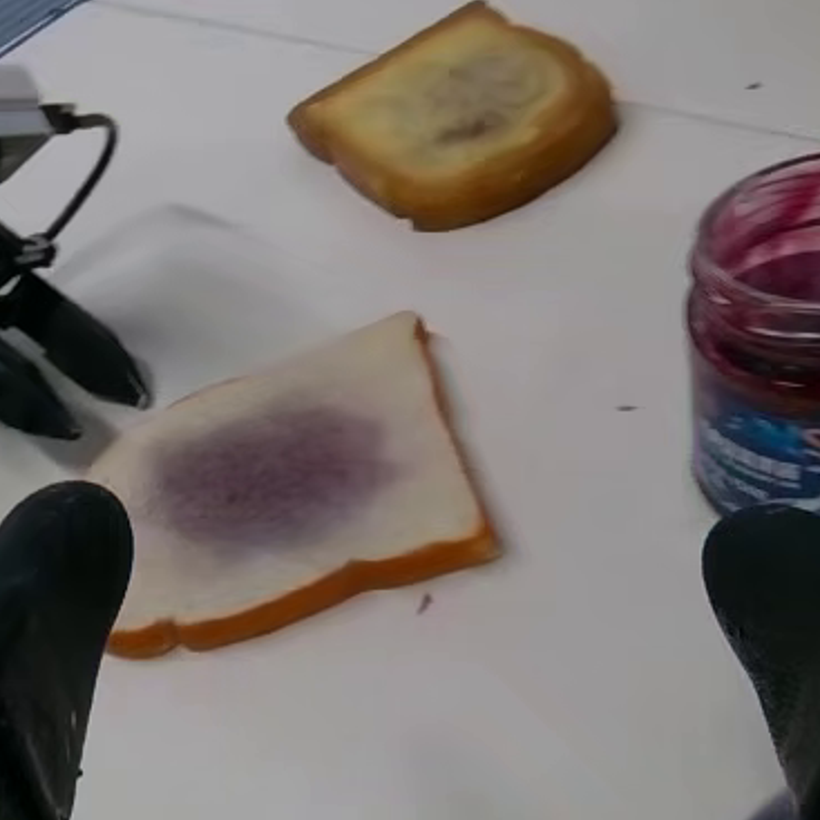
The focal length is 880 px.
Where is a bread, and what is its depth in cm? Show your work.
Pixel: (483, 112)
Opposite edges: (355, 187), (580, 54)
Size in the image = √((580 − 355)² + (187 − 54)²) = 261 px
Actual size ≈ 10.7 cm
Distance = focal length × actual size ÷ size in the image = 880 × 10.7 ÷ 261 = 36.1 cm
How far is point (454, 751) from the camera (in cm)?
21.9
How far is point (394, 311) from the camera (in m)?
0.330
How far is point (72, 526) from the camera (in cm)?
9.2
